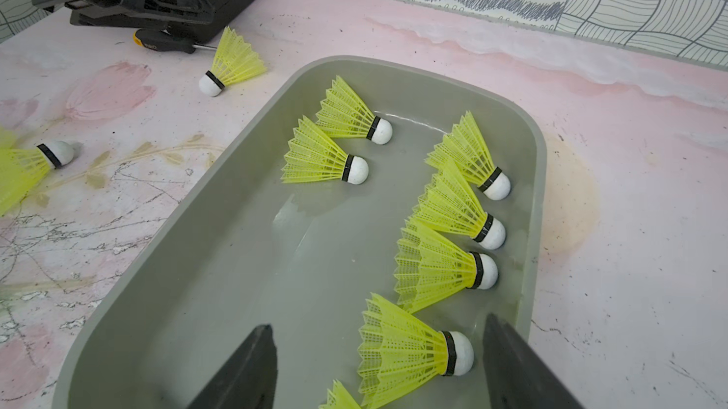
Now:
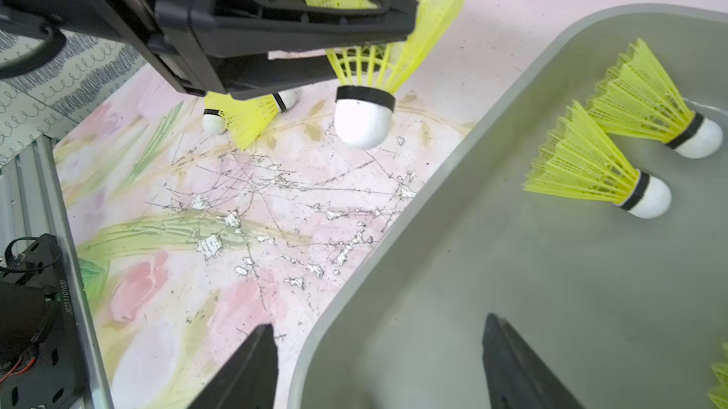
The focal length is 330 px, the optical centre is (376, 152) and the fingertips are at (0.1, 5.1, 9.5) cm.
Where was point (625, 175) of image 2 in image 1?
[339, 157]
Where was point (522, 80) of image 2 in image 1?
[267, 105]
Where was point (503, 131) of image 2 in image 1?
[259, 143]
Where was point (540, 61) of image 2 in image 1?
[279, 92]
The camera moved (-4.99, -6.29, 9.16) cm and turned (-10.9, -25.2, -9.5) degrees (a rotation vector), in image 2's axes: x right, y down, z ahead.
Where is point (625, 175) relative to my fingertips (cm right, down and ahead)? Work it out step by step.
Match in image 1: (339, 157)
Lens distortion: small
Without the rotation = (339, 157) rotated by (10.9, 25.2, 9.5) degrees = (494, 98)
Shift in x = 494 − 625 = -131 px
Pixels from centre = 494 − 376 = 118 px
Depth = (focal length × move right − pixels from centre × move ahead) ÷ shift = (330 × (-4.99) − 118 × 9.16) ÷ (-131) = (-1646.7 − 1080.88) ÷ (-131) = -2727.58 ÷ (-131) = 20.8 cm
Right of the camera = (x − centre x) × depth ÷ focal length = (625 − 376) × 20.8 ÷ 330 = 15.7 cm
Down from the camera = (y − centre y) × depth ÷ focal length = (175 − 152) × 20.8 ÷ 330 = 1.4 cm
From the fingertips = (right, down, depth) − fingertips = (15.7, 1.4, 20.8) − (0.1, 5.1, 9.5) = (15.6, -3.7, 11.3) cm
Between the fingers? no
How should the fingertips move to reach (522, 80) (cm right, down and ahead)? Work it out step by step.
Match in image 1: (267, 105)
Lens distortion: small
Without the rotation = (267, 105) rotated by (10.9, 25.2, 9.5) degrees = (429, 35)
Shift in x = 429 − 522 = -93 px
Pixels from centre = 429 − 376 = 53 px
Depth = (focal length × move right − pixels from centre × move ahead) ÷ shift = (330 × (-4.99) − 53 × 9.16) ÷ (-93) = (-1646.7 − 485.48) ÷ (-93) = -2132.18 ÷ (-93) = 22.9 cm
Right of the camera ≈ 10.2 cm
Down from the camera ≈ -4.7 cm
From the fingertips = (right, down, depth) − fingertips = (10.2, -4.7, 22.9) − (0.1, 5.1, 9.5) = (10.1, -9.8, 13.4) cm
Between the fingers? no
